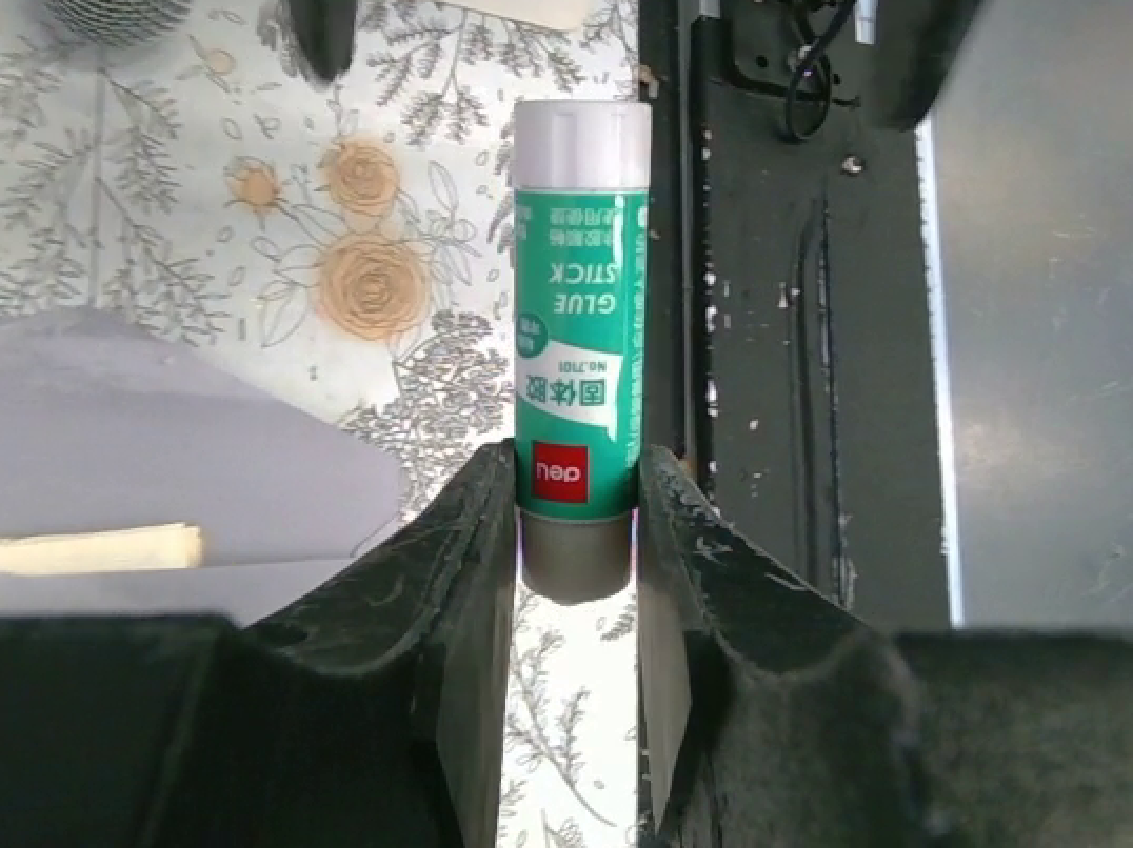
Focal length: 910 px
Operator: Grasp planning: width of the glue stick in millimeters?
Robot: About 18 millimeters.
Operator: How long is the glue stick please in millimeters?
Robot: About 73 millimeters.
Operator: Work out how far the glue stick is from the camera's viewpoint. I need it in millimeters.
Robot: About 122 millimeters.
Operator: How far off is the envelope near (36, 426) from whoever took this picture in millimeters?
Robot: About 284 millimeters.
